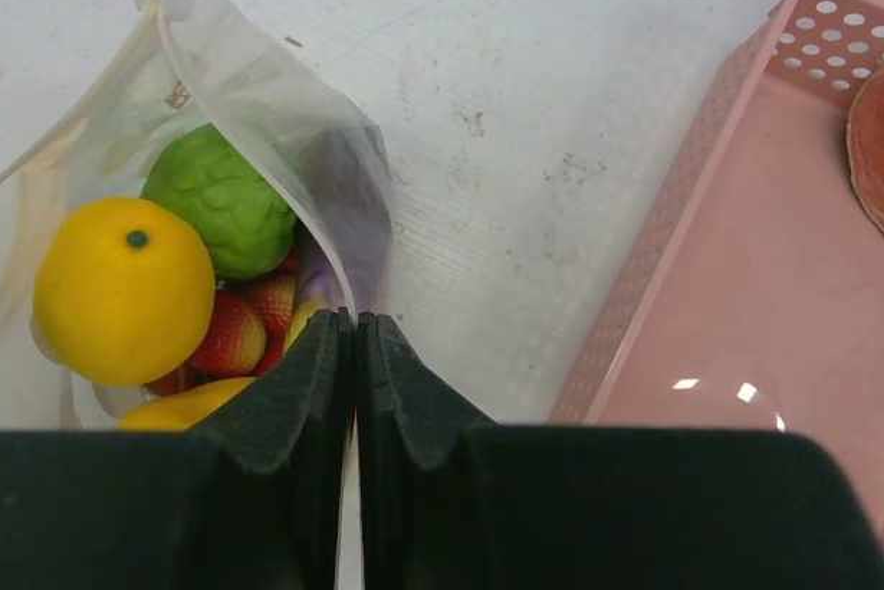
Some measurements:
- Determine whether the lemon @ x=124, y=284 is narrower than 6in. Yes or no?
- yes
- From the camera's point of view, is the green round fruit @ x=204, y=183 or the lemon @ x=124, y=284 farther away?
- the green round fruit
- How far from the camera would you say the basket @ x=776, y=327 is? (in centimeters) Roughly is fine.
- 36cm
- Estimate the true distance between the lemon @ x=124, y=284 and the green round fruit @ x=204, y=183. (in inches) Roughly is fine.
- 2in
